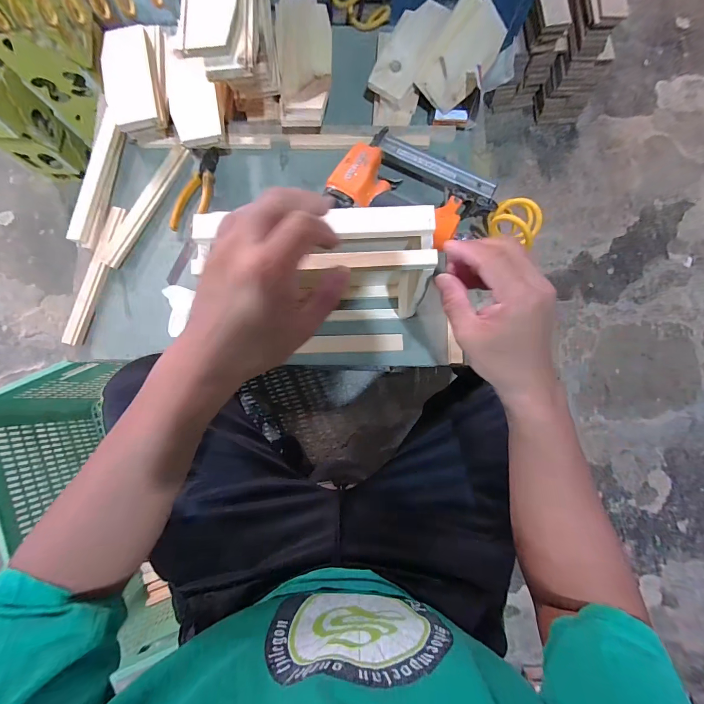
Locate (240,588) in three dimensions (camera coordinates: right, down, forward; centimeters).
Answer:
(-13.3, 28.2, 38.6)

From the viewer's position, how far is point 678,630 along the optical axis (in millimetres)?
834

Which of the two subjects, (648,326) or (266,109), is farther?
(648,326)

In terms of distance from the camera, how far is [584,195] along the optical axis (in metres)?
1.070

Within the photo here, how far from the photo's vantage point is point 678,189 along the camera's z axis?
41.58 inches

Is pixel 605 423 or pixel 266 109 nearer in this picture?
pixel 266 109

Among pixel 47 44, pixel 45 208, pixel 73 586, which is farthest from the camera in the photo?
pixel 45 208

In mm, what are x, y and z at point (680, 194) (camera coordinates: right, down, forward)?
(1068, -512, 1051)

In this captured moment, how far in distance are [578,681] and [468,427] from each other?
27.4 cm

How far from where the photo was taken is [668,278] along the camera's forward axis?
0.996m

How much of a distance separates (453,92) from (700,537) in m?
1.244

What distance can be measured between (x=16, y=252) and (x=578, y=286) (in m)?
1.767

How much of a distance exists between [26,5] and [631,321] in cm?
163.3

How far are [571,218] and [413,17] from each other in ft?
2.575

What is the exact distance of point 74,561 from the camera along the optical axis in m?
0.236

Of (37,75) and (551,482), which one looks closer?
(551,482)

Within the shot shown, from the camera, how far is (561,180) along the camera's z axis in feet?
3.443

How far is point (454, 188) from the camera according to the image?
50.1 cm

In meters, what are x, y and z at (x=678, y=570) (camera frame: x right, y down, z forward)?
(0.868, 0.579, 0.859)

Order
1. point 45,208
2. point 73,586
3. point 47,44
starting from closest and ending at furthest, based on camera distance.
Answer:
point 73,586 < point 47,44 < point 45,208

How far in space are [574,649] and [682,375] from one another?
3.520 ft

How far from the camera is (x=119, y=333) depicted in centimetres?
52.0

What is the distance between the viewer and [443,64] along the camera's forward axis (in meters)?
0.498
